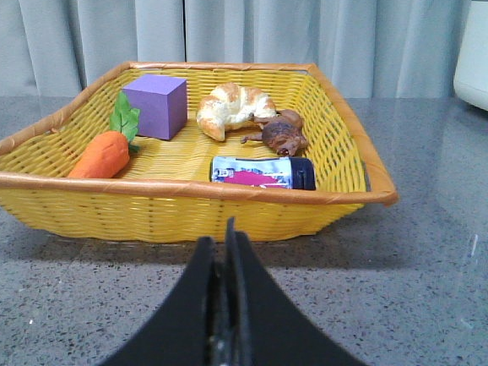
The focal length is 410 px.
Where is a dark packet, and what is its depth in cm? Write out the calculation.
Position in the image: (264, 172)
Edge pixels: (210, 169), (315, 174)
Apparent size = sqrt((315 - 210)^2 + (174 - 169)^2) = 105 px
True size ≈ 7.8 cm
Depth = focal length * true size / apparent size = 410 * 7.8 / 105 = 30.5 cm
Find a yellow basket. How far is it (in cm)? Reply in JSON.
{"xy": [176, 205], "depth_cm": 26.5}
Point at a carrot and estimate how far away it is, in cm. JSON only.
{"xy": [101, 157], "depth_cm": 38.4}
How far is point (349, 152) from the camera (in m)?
0.337
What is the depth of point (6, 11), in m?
0.739
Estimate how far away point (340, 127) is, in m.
0.386
